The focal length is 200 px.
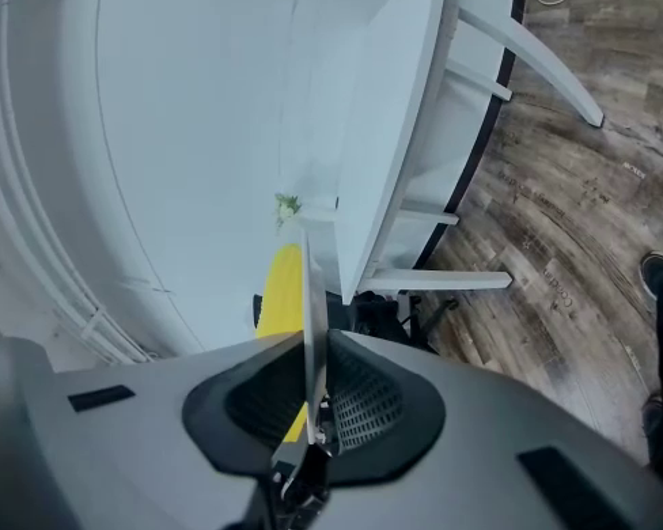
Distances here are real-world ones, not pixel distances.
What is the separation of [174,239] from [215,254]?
0.33 m

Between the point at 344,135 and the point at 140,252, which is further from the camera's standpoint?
the point at 140,252

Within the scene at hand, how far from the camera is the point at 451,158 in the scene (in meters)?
0.93

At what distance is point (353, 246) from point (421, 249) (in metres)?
0.95

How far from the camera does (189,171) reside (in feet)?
3.03

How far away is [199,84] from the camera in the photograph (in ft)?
2.02

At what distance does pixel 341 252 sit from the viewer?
80.5 cm

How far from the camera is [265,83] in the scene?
0.66 metres

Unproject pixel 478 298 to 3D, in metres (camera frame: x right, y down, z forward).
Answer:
(0.793, 0.201, 0.996)

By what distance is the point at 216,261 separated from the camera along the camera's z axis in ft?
4.66

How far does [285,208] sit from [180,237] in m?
0.92

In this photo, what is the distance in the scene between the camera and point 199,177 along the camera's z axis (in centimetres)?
95.4

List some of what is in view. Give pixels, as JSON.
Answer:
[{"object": "corn", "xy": [281, 291]}, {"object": "plate", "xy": [310, 291]}]

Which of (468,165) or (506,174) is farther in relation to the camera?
(468,165)

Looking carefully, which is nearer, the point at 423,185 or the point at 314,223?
the point at 423,185

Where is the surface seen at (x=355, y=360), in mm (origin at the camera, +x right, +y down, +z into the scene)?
(11, 43, 90)

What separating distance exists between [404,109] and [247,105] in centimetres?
79.5

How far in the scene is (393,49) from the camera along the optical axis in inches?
12.22
